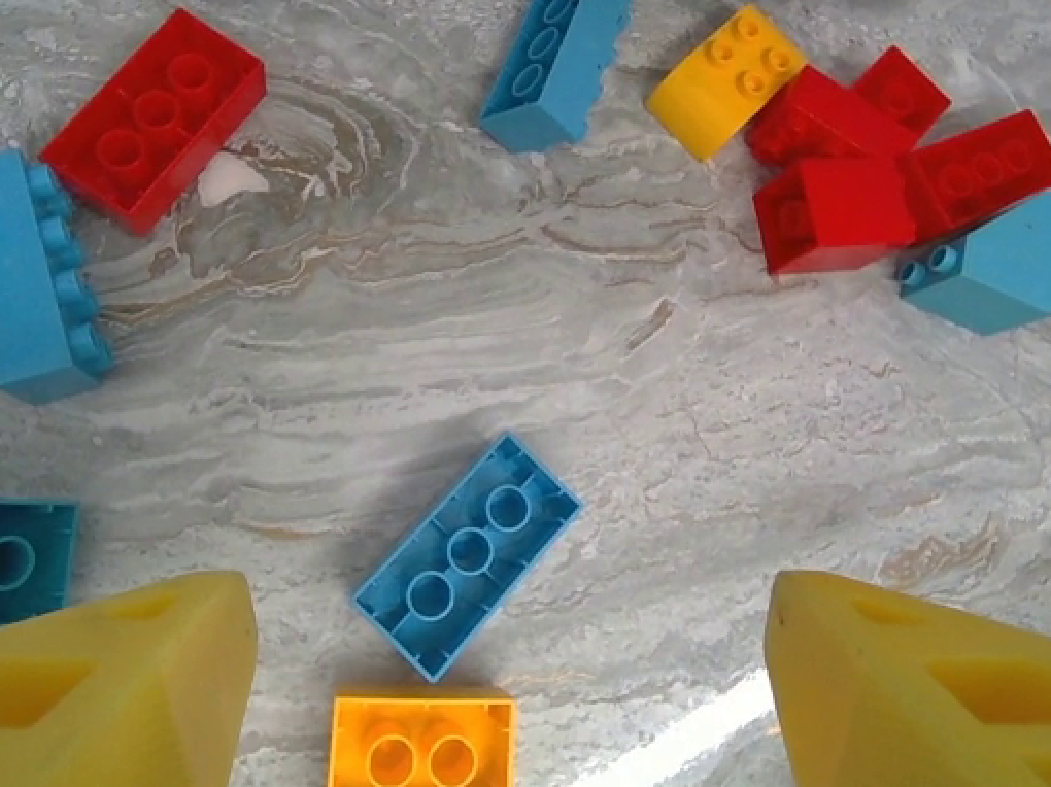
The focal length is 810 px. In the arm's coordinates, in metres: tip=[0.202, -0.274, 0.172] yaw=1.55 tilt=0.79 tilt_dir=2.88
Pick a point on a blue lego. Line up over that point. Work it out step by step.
Blue lego: at (454, 569)
Spot straight below the gripper: (391, 592)
Error right in the image ≈ 0.018 m
Error up in the image ≈ 0.006 m
Image right, in the arm's axes = (cos(yaw), sin(yaw)) = (cos(1.55), sin(1.55)) = (0.021, 1.000)
Image up, in the arm's axes = (-sin(yaw), cos(yaw)) = (-1.000, 0.021)
Move = error right × image right + error up × image up = 0.018 × (0.021, 1.000) + 0.006 × (-1.000, 0.021) = (-0.006, 0.018) m
Target = tip + move = (0.202, -0.274) + (-0.006, 0.018) = (0.196, -0.256) m
Distance to move = √((-0.006)² + 0.018²) = 0.019 m
Already lined up (within 0.02 m)? 0.019 < 0.02, so yes
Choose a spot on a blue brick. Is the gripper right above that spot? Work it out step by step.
Blue brick: at (46, 351)
Spot straight below the gripper: (391, 592)
Error right in the image ≈ -0.092 m
Error up in the image ≈ 0.058 m
Image right, in the arm's axes = (cos(yaw), sin(yaw)) = (cos(1.55), sin(1.55)) = (0.021, 1.000)
Image up, in the arm's axes = (-sin(yaw), cos(yaw)) = (-1.000, 0.021)
Move = error right × image right + error up × image up = -0.092 × (0.021, 1.000) + 0.058 × (-1.000, 0.021) = (-0.060, -0.091) m
Target = tip + move = (0.202, -0.274) + (-0.060, -0.091) = (0.142, -0.365) m
Distance to move = √((-0.060)² + (-0.091)²) = 0.109 m
Lined up (within 0.02 m)? 0.109 ≥ 0.02, so no
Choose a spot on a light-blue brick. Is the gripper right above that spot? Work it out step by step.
Light-blue brick: at (990, 281)
Spot straight below the gripper: (391, 592)
Error right in the image ≈ 0.198 m
Error up in the image ≈ 0.100 m
Image right, in the arm's axes = (cos(yaw), sin(yaw)) = (cos(1.55), sin(1.55)) = (0.021, 1.000)
Image up, in the arm's axes = (-sin(yaw), cos(yaw)) = (-1.000, 0.021)
Move = error right × image right + error up × image up = 0.198 × (0.021, 1.000) + 0.100 × (-1.000, 0.021) = (-0.096, 0.200) m
Target = tip + move = (0.202, -0.274) + (-0.096, 0.200) = (0.106, -0.074) m
Distance to move = √((-0.096)² + 0.200²) = 0.222 m
Lined up (within 0.02 m)? 0.222 ≥ 0.02, so no
